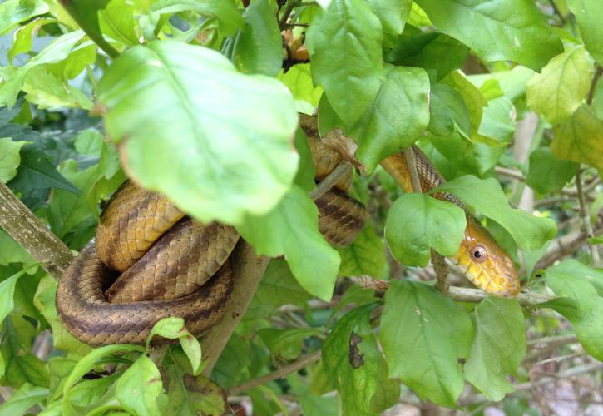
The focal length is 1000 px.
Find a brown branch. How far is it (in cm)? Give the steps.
Location: (459, 293)
Opposite edges: (358, 283), (552, 298)
Apparent size = √((552 − 358)² + (298 − 283)²) = 195 px
Actual size ≈ 9.9 cm
Depth = focal length × actual size / apparent size = 1000 × 9.9 / 195 = 50.8 cm
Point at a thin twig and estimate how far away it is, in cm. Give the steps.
Location: (586, 220)
Opposite edges: (576, 171), (596, 266)
Apparent size = √((596 − 576)² + (266 − 171)²) = 97 px
Actual size ≈ 6.2 cm
Depth = focal length × actual size / apparent size = 1000 × 6.2 / 97 = 63.9 cm
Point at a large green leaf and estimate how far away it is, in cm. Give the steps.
Location: (200, 129)
Opposite edges: (109, 67), (287, 189)
Apparent size = √((287 − 109)² + (189 − 67)²) = 216 px
Actual size ≈ 6.9 cm
Depth = focal length × actual size / apparent size = 1000 × 6.9 / 216 = 31.9 cm
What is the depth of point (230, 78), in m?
0.33
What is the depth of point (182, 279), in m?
0.50
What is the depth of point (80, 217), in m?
0.58
